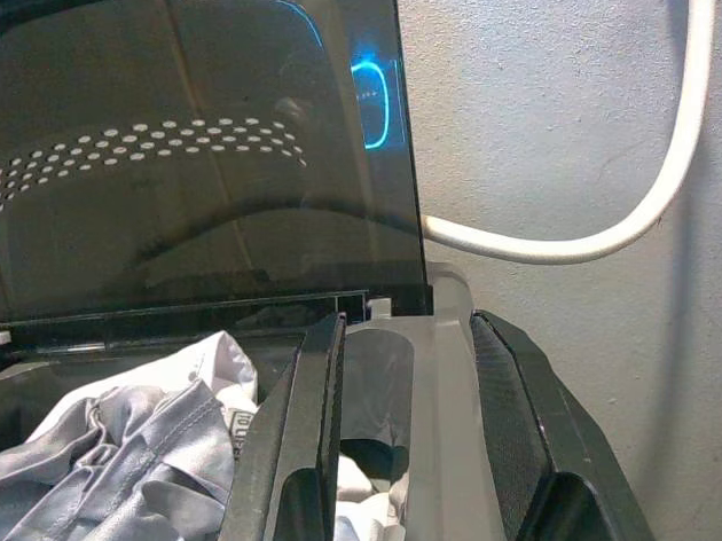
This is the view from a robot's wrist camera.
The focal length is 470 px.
Point <391, 181> appears at a camera distance of 12 in.
Between point <424, 454> and point <624, 320>, the greater distance from the camera belongs to point <624, 320>.
Point <353, 501> is at a depth of 11 in.
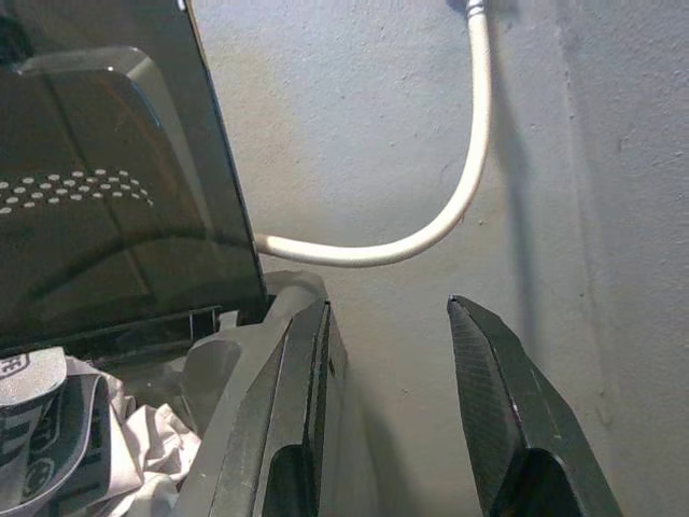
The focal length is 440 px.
Point <571, 75> appears at a camera distance of 20 in.
Point <666, 338> is at a depth of 18 in.
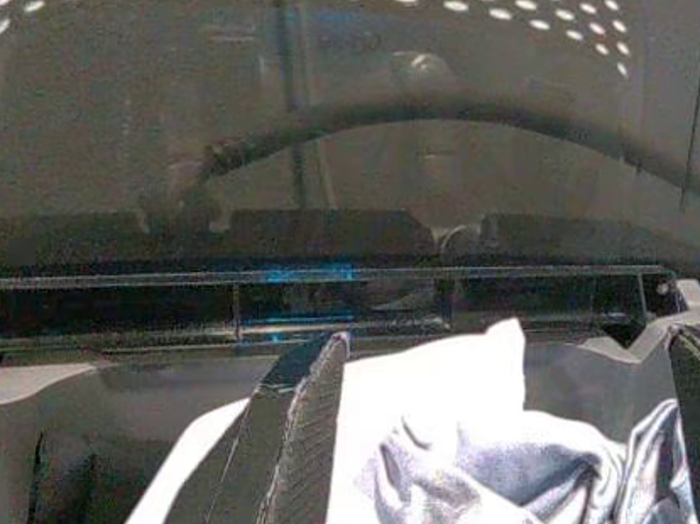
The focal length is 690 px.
Point <213, 301> appears at a camera distance of 13 in.
Point <428, 26> is at a depth of 12 in.
